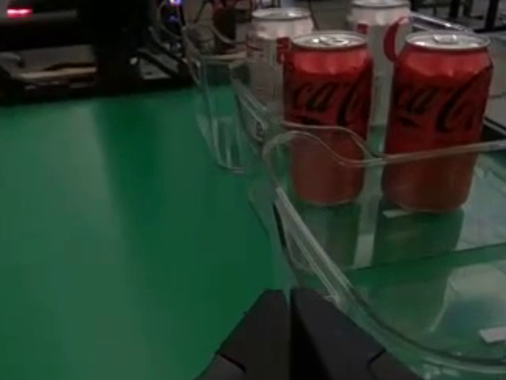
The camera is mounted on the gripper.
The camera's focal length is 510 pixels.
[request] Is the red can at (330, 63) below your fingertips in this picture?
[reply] No
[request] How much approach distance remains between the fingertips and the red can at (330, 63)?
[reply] 0.261 m
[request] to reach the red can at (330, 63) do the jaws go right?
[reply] Yes
